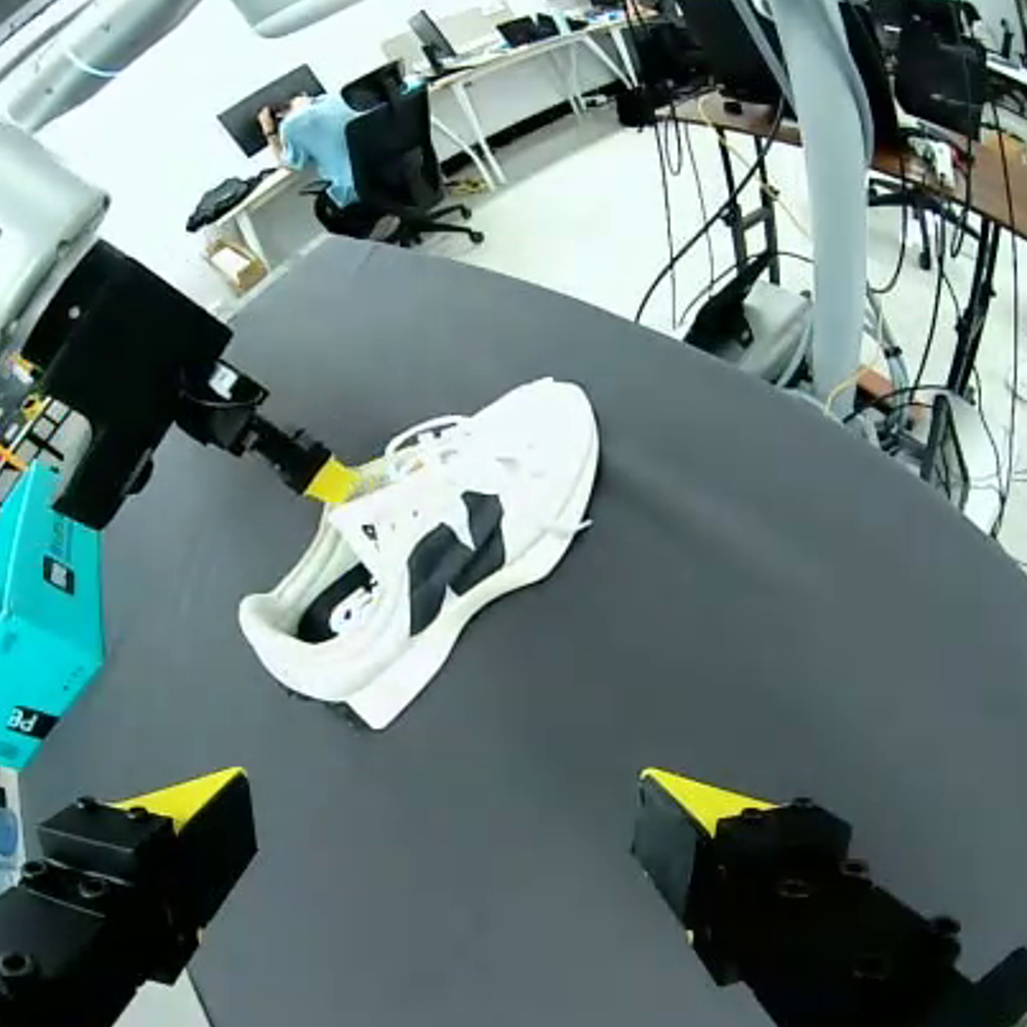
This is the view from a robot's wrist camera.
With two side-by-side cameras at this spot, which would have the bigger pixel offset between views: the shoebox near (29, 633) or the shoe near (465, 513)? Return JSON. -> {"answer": "the shoe"}
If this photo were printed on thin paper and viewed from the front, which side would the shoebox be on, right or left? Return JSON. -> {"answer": "left"}
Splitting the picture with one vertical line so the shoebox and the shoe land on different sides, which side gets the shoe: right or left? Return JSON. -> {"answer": "right"}
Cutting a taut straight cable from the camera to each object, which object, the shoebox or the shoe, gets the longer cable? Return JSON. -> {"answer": "the shoebox"}
